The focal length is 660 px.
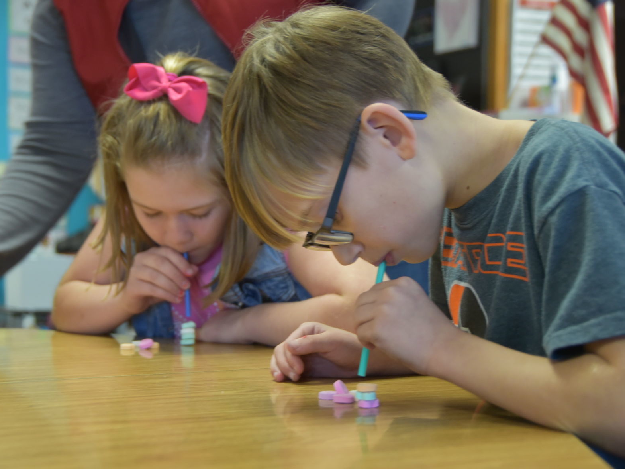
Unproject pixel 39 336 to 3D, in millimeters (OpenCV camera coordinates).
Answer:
(-575, 214, 1406)

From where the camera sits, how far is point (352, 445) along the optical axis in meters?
0.56

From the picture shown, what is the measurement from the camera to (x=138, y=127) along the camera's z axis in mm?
1282

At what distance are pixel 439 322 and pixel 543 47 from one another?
3.03 metres

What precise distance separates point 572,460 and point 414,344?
264 mm

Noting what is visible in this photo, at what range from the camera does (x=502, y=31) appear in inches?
136

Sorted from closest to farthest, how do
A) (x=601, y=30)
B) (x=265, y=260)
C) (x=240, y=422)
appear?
(x=240, y=422) < (x=265, y=260) < (x=601, y=30)

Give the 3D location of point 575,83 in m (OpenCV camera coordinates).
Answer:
(1.26, -0.72, 3.16)

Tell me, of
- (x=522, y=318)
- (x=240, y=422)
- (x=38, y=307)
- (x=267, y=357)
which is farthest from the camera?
(x=38, y=307)

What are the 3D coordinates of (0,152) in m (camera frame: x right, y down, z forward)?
(-1.78, -0.47, 3.82)

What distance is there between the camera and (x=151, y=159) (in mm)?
1247

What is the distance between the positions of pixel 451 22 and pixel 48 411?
3307 mm

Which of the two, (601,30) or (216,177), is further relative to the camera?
(601,30)

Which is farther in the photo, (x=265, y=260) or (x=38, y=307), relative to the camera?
(x=38, y=307)

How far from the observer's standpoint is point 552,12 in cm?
325

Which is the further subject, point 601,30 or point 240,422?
point 601,30

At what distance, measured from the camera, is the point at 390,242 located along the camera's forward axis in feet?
2.72

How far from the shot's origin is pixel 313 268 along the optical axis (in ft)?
4.13

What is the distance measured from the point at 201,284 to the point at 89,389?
0.64 m

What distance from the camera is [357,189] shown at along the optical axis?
791 mm

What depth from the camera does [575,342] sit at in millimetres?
608

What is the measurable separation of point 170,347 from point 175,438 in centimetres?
66

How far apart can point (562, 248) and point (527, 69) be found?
9.91ft
